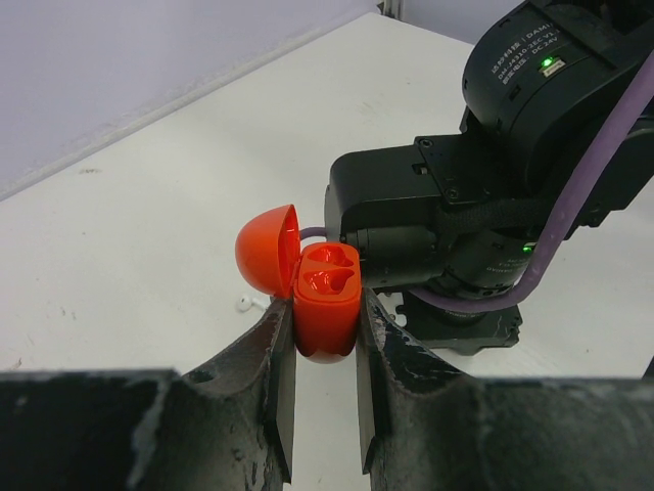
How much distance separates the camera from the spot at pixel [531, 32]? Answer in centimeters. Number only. 15.4
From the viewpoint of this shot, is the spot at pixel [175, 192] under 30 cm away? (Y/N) N
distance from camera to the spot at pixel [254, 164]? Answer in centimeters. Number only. 55.3
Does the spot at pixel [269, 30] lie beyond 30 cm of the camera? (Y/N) Y
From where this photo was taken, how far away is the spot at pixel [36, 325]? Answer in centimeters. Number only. 41.0
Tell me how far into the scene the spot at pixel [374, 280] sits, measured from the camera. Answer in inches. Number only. 7.5
